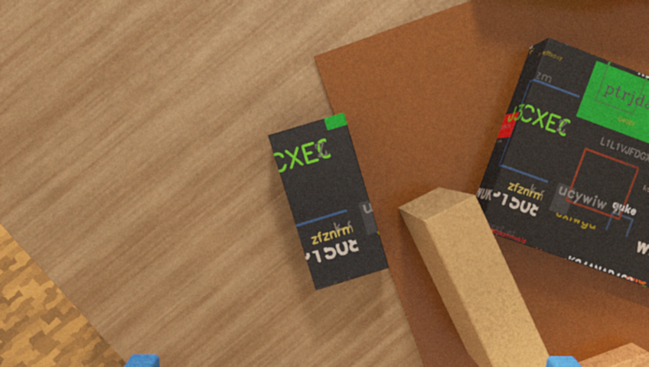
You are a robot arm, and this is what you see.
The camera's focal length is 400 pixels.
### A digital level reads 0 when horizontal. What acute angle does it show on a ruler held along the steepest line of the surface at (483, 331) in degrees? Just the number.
1

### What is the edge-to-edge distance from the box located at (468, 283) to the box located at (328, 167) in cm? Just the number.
1.9

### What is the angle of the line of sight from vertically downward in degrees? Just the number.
5

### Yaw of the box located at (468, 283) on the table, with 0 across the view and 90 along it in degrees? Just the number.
64

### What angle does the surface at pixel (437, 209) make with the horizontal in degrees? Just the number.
89

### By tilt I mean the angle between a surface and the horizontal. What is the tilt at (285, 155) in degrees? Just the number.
0

